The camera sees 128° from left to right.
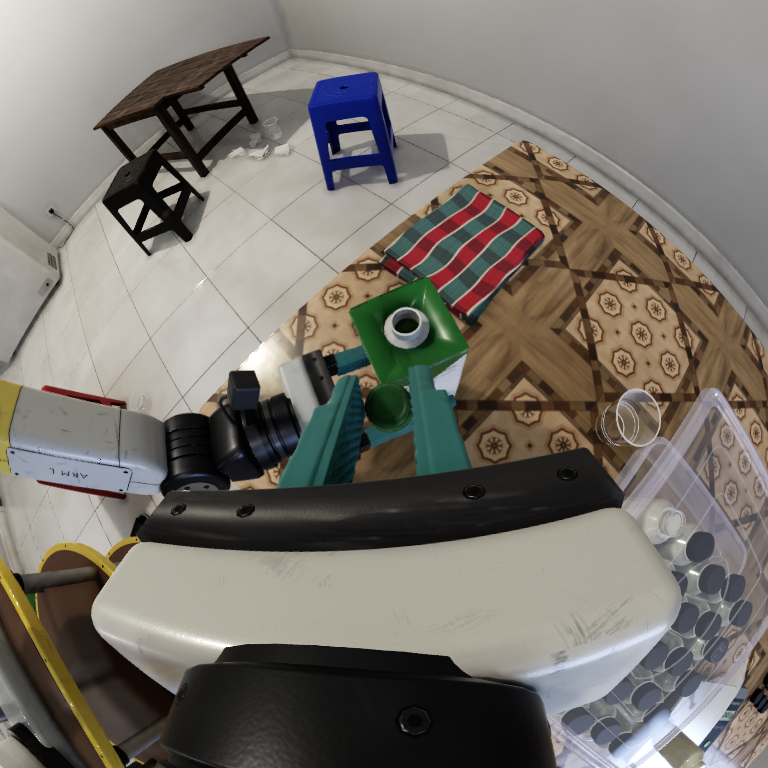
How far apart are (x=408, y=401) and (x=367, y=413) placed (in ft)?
0.07

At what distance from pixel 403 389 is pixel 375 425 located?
0.03 m

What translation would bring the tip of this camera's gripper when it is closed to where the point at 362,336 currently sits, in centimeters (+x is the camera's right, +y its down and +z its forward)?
(-1.7, -3.8, 5.7)

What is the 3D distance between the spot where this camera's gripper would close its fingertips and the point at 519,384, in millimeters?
311

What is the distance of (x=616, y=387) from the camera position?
41.7cm

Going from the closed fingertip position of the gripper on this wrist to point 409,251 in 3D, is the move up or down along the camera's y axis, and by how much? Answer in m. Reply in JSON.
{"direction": "up", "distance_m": 0.203}

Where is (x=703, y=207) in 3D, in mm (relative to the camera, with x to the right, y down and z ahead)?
(1457, -805, 933)

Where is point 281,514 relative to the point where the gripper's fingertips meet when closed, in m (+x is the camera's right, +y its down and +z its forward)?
(-0.023, 0.024, -0.117)

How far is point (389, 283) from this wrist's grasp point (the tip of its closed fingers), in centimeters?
35.5

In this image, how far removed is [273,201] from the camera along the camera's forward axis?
1.46 meters

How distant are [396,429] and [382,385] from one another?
0.083 ft

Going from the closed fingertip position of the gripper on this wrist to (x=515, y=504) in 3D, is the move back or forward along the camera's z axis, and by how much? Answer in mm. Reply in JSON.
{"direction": "back", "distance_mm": 126}

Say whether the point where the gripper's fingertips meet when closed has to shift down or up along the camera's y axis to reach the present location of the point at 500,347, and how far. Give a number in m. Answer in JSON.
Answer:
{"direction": "up", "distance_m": 0.054}

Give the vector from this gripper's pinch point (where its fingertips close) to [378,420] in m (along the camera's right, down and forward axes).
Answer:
(-0.004, 0.016, -0.004)

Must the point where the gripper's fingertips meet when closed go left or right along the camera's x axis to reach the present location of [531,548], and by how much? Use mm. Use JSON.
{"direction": "right", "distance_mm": 23}

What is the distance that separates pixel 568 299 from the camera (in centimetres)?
46.1

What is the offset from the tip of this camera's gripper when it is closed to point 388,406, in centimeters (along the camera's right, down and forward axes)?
(0.1, 0.8, -0.2)

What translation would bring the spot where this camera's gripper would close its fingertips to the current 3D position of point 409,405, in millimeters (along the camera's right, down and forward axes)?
(12, 8, -4)

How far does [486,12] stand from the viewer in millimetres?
909

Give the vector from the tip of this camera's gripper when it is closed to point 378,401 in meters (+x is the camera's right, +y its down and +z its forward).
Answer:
(-0.004, 0.006, -0.001)
